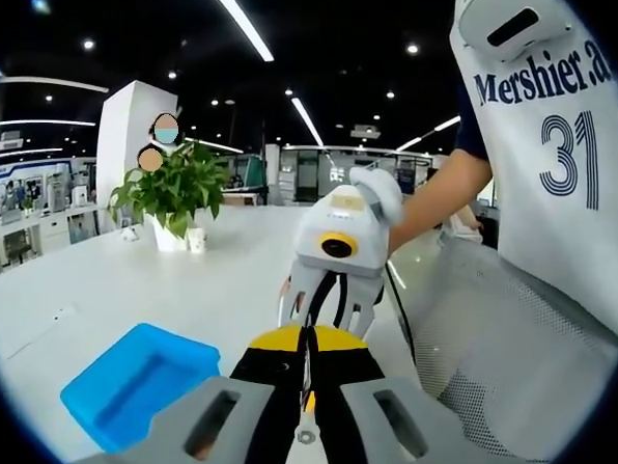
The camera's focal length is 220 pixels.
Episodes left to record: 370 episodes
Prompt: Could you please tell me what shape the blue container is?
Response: The blue container is roughly rectangular.

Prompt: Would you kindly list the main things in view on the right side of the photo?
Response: A person's arm, a white numbered jersey, a gray mesh chair

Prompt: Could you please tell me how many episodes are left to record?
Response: 370 episodes

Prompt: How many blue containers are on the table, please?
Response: One

Prompt: Give the depth of the spot at pixel (188,63) relative to the camera.
Response: The camera is 215.0 cm from the spot at pixel (188,63).

Prompt: Say the depth of the potted plant located at (172,190).
Response: Depth: 47.3 cm.

Prompt: What is the Euclidean distance between the potted plant located at (172,190) and the spot at pixel (259,327)?
Response: That's roughly 40.4 cm.

